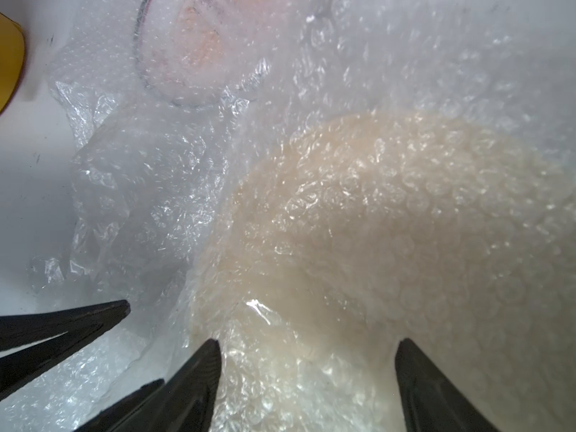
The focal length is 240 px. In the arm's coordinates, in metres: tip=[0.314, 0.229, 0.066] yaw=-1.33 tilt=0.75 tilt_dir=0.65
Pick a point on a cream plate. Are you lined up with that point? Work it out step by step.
Cream plate: pixel (413, 224)
Going straight down, the gripper lands at: (339, 325)
Gap right in the picture ~ 0.044 m
Gap up in the picture ~ 0.053 m
Picture right, in the arm's axes = (cos(yaw), sin(yaw)) = (cos(-1.33), sin(-1.33)) = (0.238, -0.971)
Picture up, in the arm's axes = (-sin(yaw), cos(yaw)) = (0.971, 0.238)
Move = gap right * picture right + gap up * picture up = 0.044 * (0.238, -0.971) + 0.053 * (0.971, 0.238) = (0.062, -0.030) m
Target = tip + move = (0.314, 0.229) + (0.062, -0.030) = (0.376, 0.199) m
Length of the move = sqrt(0.062**2 + (-0.030)**2) = 0.069 m
Lined up (within 0.02 m)? 0.069 >= 0.02, so no
